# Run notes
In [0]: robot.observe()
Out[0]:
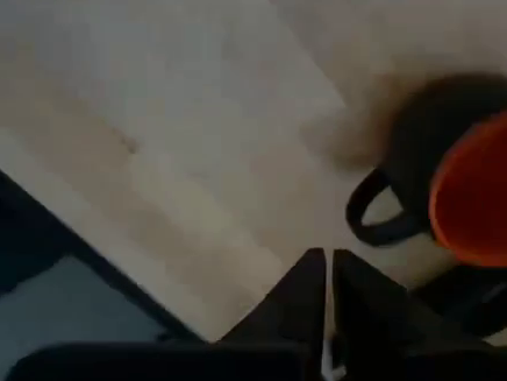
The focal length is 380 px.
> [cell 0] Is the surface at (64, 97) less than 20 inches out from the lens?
yep
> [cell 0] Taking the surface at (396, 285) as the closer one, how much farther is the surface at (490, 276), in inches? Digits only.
8.7
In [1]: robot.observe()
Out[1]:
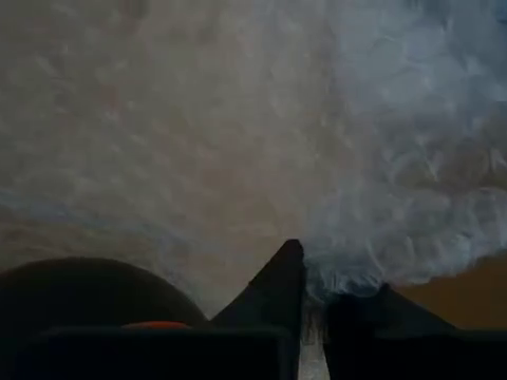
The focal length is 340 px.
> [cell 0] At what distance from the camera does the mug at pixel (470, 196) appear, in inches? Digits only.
9.6
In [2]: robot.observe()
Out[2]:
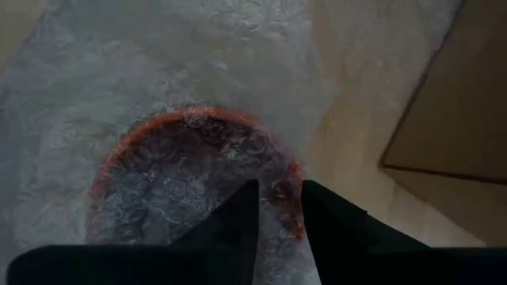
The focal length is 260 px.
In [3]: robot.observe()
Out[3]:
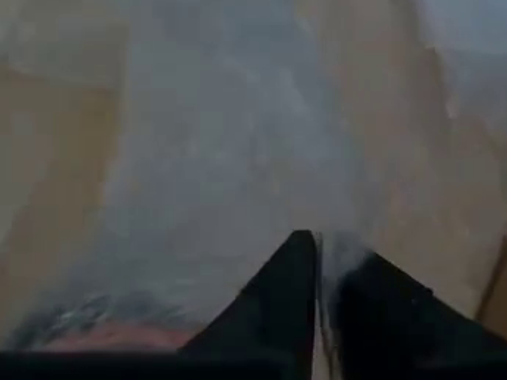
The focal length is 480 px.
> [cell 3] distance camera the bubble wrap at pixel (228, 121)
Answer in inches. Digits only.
10.4
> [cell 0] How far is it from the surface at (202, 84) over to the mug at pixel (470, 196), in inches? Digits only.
8.1
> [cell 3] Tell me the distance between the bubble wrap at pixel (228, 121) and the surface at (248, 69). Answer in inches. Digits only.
1.4
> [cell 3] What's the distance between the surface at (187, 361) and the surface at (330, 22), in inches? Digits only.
11.6
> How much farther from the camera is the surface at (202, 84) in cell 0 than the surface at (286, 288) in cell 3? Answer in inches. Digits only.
8.2
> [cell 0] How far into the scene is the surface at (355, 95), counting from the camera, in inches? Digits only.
10.7
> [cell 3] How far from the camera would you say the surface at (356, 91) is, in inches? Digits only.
11.5
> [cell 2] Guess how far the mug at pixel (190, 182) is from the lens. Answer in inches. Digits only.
4.8
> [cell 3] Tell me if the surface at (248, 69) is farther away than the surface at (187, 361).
yep
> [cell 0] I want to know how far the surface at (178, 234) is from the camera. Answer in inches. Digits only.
13.3
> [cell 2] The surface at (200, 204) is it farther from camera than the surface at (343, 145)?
nope
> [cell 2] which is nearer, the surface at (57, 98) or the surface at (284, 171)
surface at (284, 171)
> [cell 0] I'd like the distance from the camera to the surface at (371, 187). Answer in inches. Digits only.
11.2
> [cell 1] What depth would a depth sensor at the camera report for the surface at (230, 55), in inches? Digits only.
9.6
